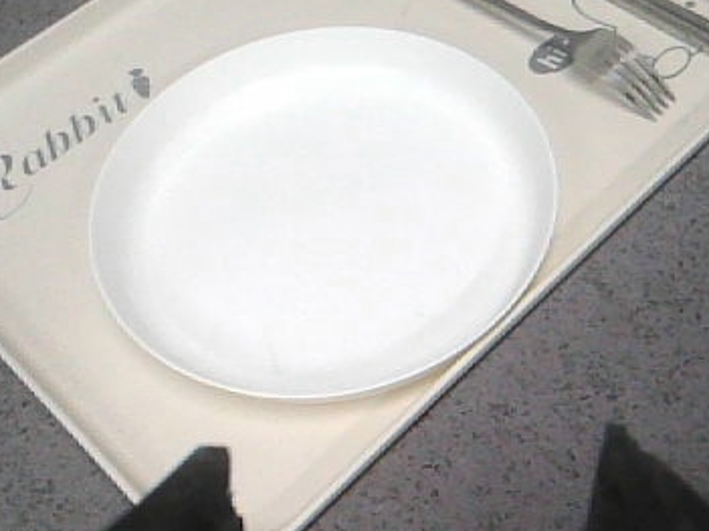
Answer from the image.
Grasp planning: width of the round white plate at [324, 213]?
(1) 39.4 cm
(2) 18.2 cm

(2)

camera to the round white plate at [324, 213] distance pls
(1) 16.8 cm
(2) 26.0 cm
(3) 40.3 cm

(3)

